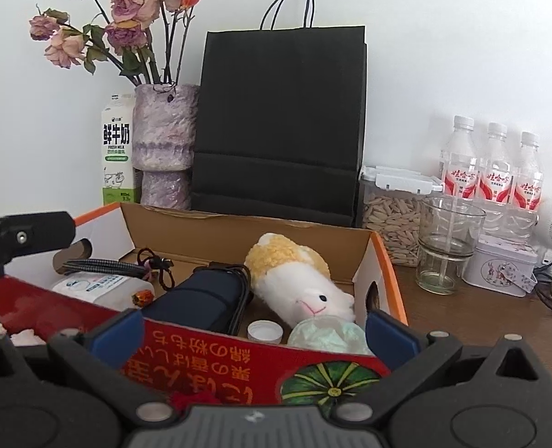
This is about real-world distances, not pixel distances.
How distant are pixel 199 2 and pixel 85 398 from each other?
2.287ft

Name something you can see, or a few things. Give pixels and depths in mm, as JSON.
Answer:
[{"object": "open cardboard box", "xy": [237, 229], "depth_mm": 401}, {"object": "tin", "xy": [500, 267], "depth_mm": 389}, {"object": "plush sheep", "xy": [296, 279], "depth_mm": 273}, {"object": "crumpled green-white wad", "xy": [324, 336], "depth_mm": 200}, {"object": "black paper bag", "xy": [282, 121], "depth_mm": 468}, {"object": "white cap", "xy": [265, 331], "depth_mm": 280}]

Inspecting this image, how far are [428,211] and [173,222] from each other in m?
0.317

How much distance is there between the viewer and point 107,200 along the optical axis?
61.5 cm

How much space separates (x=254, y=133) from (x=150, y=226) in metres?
0.199

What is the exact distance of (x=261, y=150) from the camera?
0.488 m

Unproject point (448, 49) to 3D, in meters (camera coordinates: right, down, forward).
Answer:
(0.288, -0.288, 0.456)

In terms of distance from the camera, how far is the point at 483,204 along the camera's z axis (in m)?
0.457

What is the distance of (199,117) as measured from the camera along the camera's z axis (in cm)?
50.5

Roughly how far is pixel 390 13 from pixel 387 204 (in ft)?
1.085

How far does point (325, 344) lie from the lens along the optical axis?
0.194 m

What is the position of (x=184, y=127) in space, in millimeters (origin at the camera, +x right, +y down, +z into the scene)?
(-148, -159, 531)

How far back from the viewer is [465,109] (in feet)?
1.560

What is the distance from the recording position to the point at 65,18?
476 millimetres

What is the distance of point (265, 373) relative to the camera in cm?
17.8

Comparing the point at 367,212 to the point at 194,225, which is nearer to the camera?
the point at 194,225

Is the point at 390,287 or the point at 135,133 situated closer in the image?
the point at 390,287

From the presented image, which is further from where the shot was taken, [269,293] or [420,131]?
[420,131]
